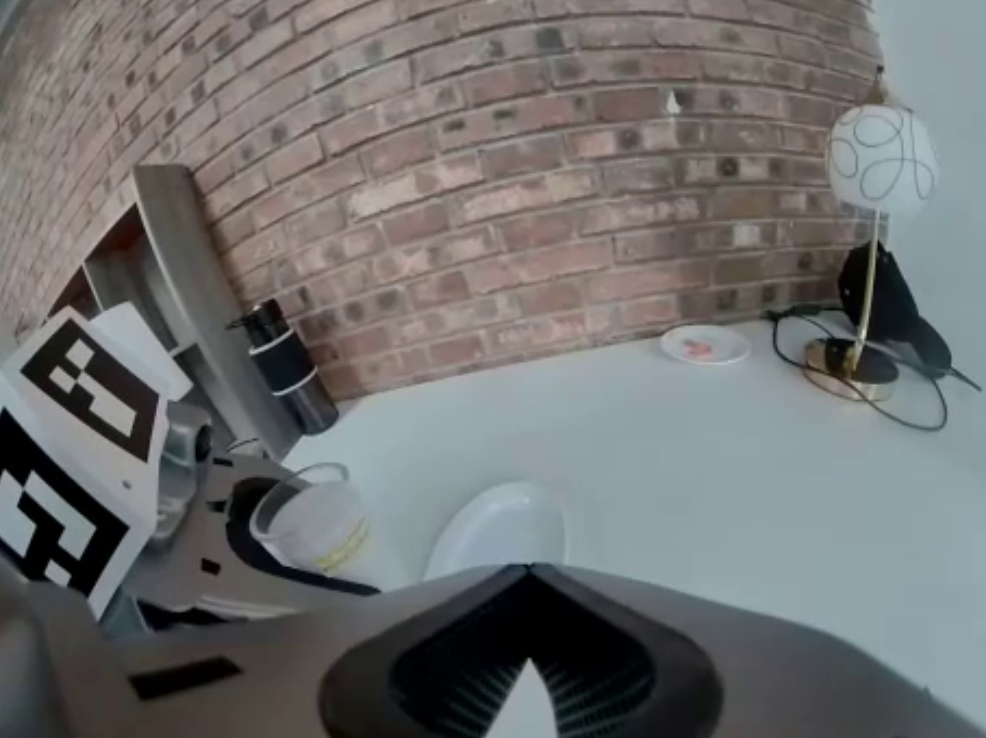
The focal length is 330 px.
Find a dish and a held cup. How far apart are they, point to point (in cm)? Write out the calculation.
Dish: at (504, 526), depth ≈ 31.0 cm
Held cup: at (315, 519), depth ≈ 13.0 cm
Offset in the image plane ≈ 9.7 cm
Depth offset = 31.0 − 13.0 = 18.0 cm
Distance = √(offset in the image plane² + depth offset²) = √(9.7² + 18.0²) = 20.4 cm
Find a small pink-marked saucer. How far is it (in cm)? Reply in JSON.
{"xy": [702, 346], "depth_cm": 51.4}
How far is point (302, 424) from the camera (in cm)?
53.9
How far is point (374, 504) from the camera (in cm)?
38.0
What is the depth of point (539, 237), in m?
0.493
